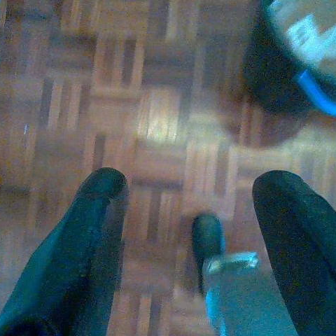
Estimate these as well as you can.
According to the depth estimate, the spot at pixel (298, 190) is three inches from the camera.
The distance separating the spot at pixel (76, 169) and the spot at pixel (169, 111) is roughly ten inches.
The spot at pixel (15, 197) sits twenty-seven inches from the camera.
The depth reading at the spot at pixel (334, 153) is twenty-five inches.
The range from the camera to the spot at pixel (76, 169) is twenty-seven inches.
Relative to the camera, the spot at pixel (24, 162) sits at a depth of twenty-seven inches.
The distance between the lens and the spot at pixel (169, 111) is twenty-seven inches.
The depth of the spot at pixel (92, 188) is three inches.
